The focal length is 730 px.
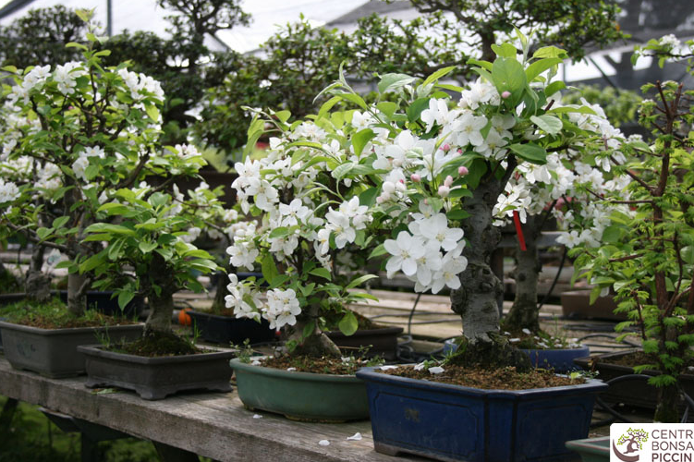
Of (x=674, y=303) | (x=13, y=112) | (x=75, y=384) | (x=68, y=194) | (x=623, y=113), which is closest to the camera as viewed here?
(x=674, y=303)

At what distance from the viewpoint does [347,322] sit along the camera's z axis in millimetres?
1836

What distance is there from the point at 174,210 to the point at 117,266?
0.47 m

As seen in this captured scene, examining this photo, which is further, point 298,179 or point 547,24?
point 547,24

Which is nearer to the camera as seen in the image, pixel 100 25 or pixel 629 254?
pixel 629 254

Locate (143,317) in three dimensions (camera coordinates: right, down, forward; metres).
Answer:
(-1.13, 0.48, 4.03)

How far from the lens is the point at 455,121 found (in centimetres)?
137

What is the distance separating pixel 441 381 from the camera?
1444 millimetres

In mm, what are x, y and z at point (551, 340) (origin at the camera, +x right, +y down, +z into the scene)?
(662, 355, 2365)

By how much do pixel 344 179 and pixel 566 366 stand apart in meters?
0.94

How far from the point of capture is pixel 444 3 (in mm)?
3495

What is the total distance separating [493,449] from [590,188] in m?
1.17

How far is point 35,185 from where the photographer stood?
10.1 ft

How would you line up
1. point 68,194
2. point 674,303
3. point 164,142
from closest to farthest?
1. point 674,303
2. point 68,194
3. point 164,142

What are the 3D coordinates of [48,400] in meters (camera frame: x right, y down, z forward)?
(-0.99, 0.56, 2.42)

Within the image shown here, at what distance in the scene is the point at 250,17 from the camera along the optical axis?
5.42 meters

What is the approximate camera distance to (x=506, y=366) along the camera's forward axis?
4.88 feet

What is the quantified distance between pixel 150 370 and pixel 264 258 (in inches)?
21.0

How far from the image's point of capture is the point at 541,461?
1.37m

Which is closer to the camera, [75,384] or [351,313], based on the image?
[351,313]

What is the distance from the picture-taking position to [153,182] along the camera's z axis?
14.1 ft

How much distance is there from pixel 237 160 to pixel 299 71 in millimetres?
1418

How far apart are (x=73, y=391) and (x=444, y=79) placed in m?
3.22
